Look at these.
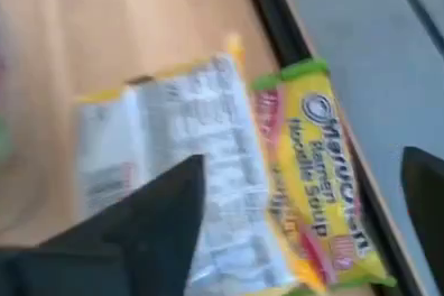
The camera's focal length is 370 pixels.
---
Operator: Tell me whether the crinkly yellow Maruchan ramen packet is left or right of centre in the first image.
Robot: right
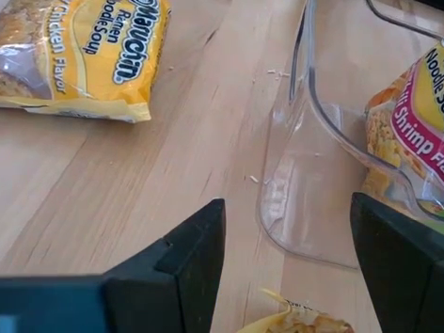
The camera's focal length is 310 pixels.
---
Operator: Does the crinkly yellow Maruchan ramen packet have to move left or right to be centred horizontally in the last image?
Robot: right
